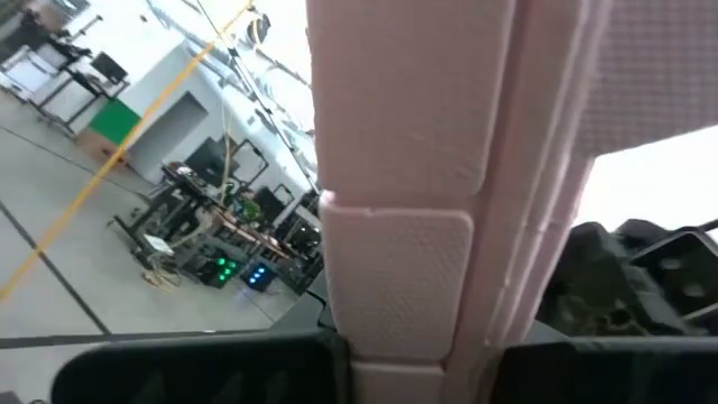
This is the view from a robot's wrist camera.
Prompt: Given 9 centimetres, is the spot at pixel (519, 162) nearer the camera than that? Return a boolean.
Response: True

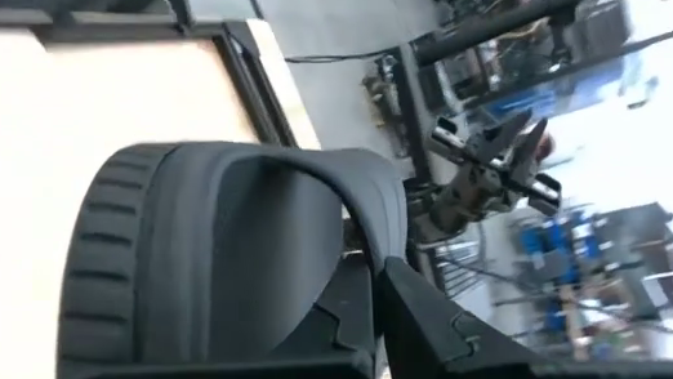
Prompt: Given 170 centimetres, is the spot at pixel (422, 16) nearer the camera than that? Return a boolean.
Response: False

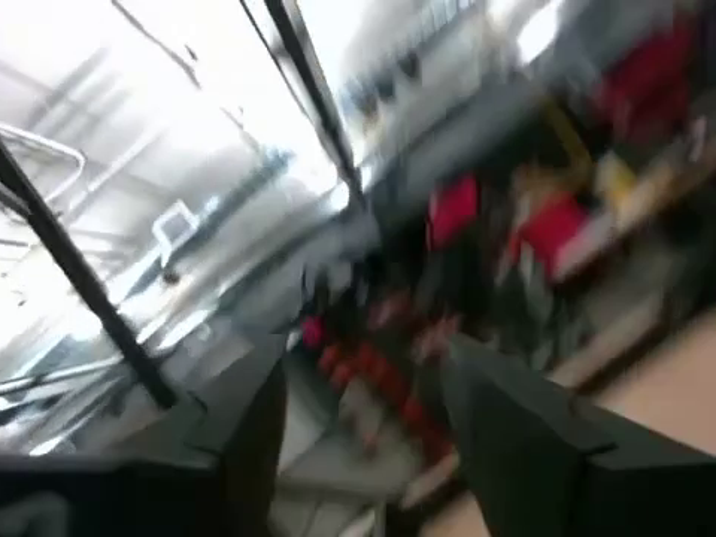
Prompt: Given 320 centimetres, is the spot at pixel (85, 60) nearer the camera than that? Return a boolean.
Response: True

